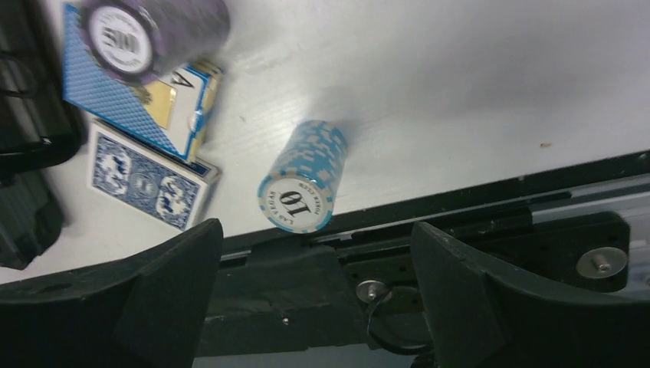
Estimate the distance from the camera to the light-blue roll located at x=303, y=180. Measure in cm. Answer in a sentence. In camera coordinates, the light-blue roll located at x=303, y=180 has a depth of 16.4 cm.
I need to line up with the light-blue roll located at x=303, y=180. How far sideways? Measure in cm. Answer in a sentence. The TCP must translate sideways to align with the light-blue roll located at x=303, y=180, by 0.6 cm to the left.
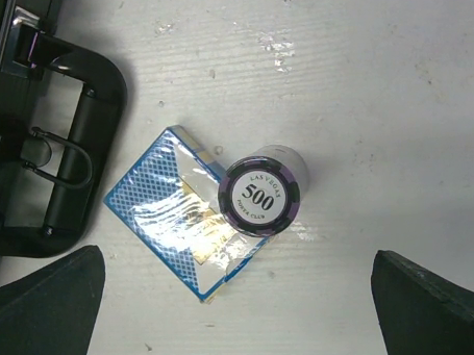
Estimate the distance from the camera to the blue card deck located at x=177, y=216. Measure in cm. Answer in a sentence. In camera coordinates, the blue card deck located at x=177, y=216 has a depth of 27.6 cm.
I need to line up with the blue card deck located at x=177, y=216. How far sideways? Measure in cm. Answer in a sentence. The TCP must translate sideways to align with the blue card deck located at x=177, y=216, by 3.8 cm to the left.
